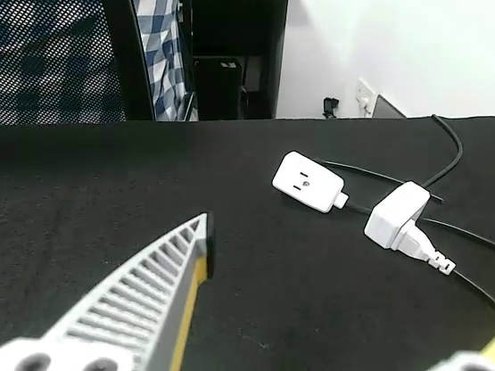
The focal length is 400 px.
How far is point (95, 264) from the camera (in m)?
0.237
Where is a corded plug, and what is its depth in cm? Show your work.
Location: (307, 181)
Opposite edges: (280, 167), (344, 202)
Span in pixels = √((344 - 280)² + (202 - 167)²) = 73 px
True span ≈ 5.1 cm
Depth = focal length · true span / span in pixels = 400 · 5.1 / 73 = 27.9 cm
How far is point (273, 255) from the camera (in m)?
0.246
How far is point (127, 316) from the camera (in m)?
0.089
